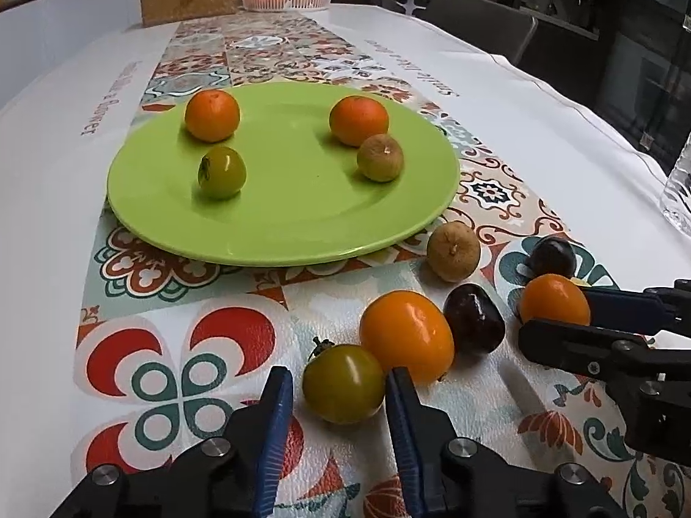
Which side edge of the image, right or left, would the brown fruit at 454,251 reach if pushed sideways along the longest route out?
Left.
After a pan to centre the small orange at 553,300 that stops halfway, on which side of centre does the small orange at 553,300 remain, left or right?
Right.
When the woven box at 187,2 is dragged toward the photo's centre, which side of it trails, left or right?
Left.
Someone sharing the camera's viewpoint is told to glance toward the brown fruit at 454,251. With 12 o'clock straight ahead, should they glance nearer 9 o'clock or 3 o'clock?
3 o'clock.
